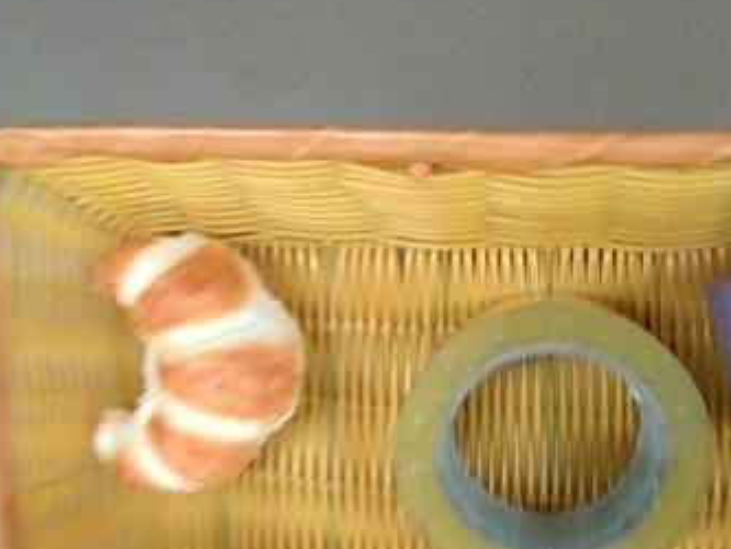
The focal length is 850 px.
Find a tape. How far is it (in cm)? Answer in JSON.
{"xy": [611, 541], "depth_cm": 31.7}
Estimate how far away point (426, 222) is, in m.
0.32
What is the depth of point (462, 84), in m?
0.33
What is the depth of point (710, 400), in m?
0.34
